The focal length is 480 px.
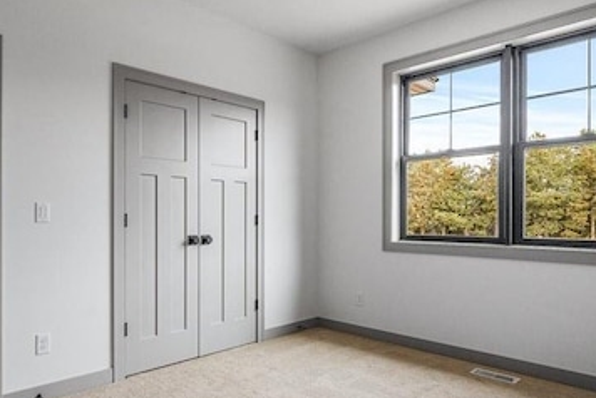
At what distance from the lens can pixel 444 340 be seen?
3898 mm

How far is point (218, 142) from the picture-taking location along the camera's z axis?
155 inches

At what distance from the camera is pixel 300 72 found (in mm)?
4710

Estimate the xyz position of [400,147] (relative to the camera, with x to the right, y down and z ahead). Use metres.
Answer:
(0.89, -0.44, 4.35)

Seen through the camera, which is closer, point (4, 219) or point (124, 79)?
point (4, 219)

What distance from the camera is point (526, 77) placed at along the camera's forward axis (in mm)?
3677

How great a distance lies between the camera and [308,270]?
187 inches

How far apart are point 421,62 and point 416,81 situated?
231 millimetres

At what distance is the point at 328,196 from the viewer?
4.75 meters

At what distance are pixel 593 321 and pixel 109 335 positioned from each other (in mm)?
3134

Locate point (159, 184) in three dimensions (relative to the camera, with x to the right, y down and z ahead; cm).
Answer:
(-102, -10, 348)

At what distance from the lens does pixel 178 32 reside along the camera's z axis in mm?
3604

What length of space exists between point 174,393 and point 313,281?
2.14m

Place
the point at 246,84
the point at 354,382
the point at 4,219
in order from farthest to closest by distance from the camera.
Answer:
the point at 246,84 > the point at 354,382 > the point at 4,219

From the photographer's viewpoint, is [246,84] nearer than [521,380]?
No

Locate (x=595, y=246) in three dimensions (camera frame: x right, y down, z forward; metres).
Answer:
(1.94, 0.32, 3.32)

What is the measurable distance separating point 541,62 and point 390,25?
48.3 inches

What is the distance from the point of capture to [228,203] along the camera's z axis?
4001mm

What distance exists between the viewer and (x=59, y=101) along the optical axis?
289 centimetres

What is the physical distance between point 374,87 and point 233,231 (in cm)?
180

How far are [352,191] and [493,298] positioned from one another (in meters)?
1.52

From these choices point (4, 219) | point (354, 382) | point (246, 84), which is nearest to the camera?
point (4, 219)

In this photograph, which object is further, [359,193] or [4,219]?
[359,193]
